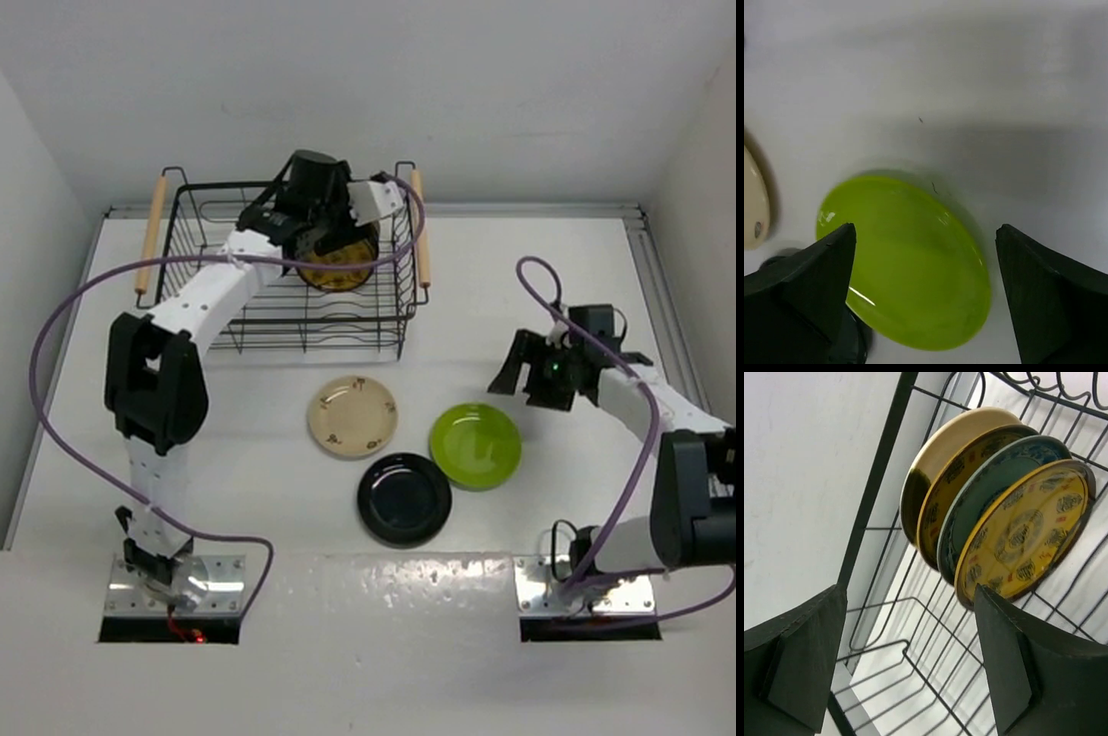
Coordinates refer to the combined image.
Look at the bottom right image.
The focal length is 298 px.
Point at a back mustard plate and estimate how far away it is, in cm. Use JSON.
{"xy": [953, 473], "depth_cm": 22.3}
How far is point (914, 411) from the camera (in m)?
0.406
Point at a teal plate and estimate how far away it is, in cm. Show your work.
Pixel: (981, 497)
Opposite edges: (937, 556), (1049, 436)
Apparent size = sqrt((1049 - 937)^2 + (556 - 436)^2) = 164 px
Real size: about 12.4 cm
Distance from the camera = focal length * real size / apparent size = 298 * 12.4 / 164 = 22.5 cm
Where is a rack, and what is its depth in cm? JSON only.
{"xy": [877, 474], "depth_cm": 26.0}
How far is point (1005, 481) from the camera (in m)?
0.228
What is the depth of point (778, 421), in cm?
31.8
